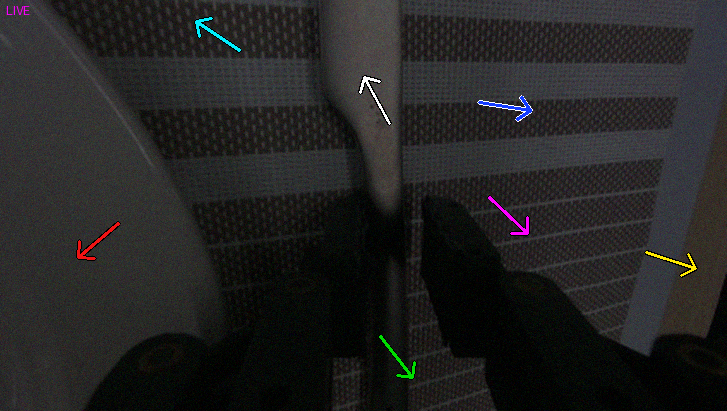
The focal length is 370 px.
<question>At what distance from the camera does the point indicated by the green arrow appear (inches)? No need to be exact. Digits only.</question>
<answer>5</answer>
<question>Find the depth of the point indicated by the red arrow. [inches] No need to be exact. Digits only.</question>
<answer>2</answer>
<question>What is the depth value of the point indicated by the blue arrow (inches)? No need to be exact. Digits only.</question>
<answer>5</answer>
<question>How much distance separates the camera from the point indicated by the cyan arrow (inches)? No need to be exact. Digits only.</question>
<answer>3</answer>
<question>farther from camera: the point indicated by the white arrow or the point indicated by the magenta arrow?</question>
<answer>point indicated by the magenta arrow</answer>
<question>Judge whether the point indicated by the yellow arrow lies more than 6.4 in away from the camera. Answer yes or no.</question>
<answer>Yes.</answer>
